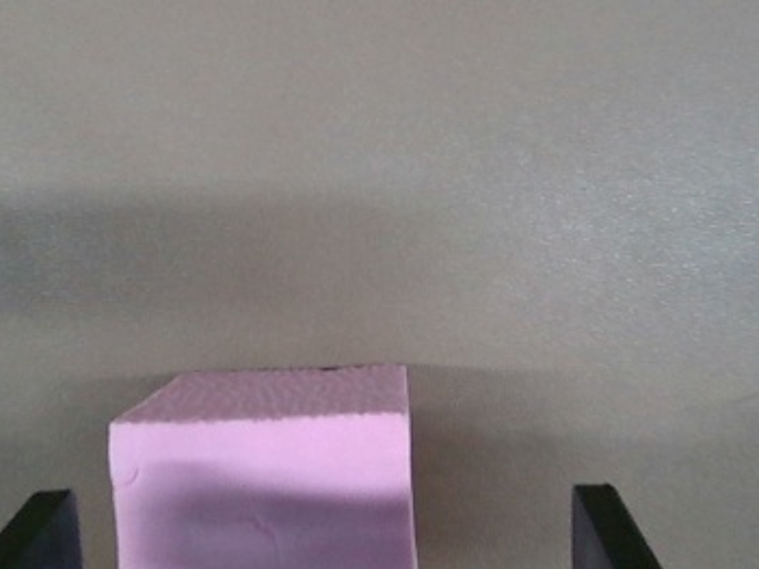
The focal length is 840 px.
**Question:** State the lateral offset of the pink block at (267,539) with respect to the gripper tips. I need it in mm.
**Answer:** Left: 11 millimetres

